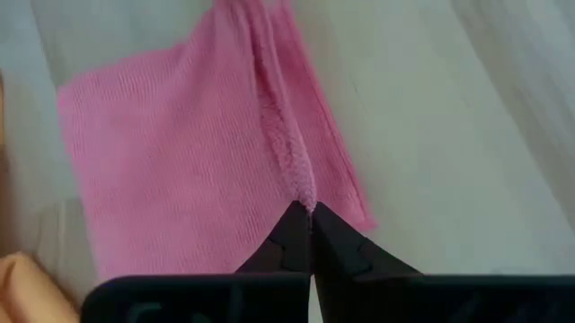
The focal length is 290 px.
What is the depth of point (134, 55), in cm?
18.2
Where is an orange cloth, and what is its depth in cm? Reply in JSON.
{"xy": [34, 303], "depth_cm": 16.7}
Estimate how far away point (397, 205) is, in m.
0.157
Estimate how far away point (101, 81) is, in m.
0.181
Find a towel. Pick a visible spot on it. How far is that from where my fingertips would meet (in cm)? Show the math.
Where the fingertips would meet: at (314, 213), depth ≈ 10.9 cm
Towel: at (202, 138), depth ≈ 17.0 cm
Ahead = object depth - fingertip depth = 17.0 - 10.9 = 6.1 cm
Right of the fingertips ≈ -5.9 cm
Down from the fingertips ≈ -3.3 cm
Total distance = sqrt(ahead^2 + right^2 + down^2) = sqrt(6.1^2 + (-5.9)^2 + (-3.3)^2) = 9.1 cm
